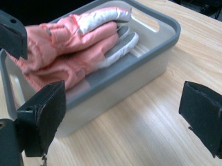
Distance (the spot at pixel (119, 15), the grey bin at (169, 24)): 8.1 cm
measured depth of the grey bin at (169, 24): 24.0 cm
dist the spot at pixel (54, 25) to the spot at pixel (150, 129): 20.1 cm
